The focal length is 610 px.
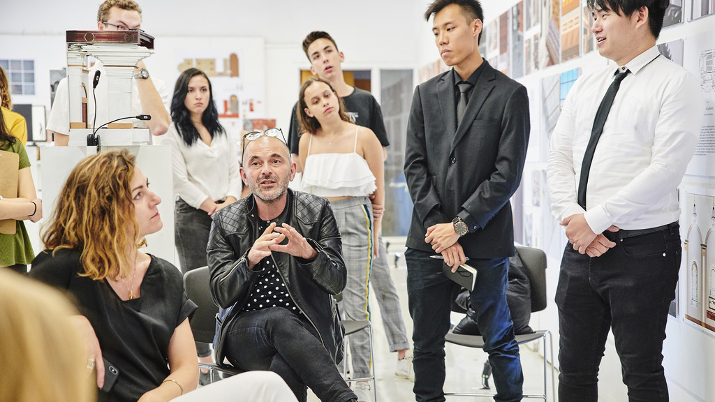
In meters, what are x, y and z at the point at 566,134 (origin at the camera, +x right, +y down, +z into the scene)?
(0.83, -0.27, 2.44)

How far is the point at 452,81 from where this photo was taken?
2.57 metres

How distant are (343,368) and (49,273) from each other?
209cm

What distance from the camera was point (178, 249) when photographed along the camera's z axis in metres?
3.47

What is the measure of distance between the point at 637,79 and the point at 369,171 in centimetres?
142

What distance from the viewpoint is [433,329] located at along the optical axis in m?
2.53

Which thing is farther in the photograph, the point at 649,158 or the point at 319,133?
the point at 319,133

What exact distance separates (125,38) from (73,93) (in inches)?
13.1

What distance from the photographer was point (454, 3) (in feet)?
8.34

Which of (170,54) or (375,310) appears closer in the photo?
(375,310)

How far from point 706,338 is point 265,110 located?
7.05 metres

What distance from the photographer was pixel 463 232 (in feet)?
7.89

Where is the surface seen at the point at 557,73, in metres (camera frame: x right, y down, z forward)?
(1.21, -0.77, 3.71)

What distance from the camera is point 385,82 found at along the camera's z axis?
8.98 m

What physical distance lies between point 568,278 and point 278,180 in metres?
1.18

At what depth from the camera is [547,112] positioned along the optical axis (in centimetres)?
387

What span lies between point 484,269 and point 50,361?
1981 mm

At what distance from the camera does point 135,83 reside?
3.21 metres

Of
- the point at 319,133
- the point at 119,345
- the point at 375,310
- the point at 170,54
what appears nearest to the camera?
the point at 119,345

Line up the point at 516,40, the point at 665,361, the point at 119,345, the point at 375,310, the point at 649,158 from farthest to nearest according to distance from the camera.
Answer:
the point at 375,310 > the point at 516,40 > the point at 665,361 > the point at 649,158 > the point at 119,345

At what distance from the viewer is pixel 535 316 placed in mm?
4145

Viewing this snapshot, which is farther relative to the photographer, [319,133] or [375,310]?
[375,310]

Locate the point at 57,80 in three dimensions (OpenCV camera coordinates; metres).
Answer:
(-3.95, -1.59, 8.07)
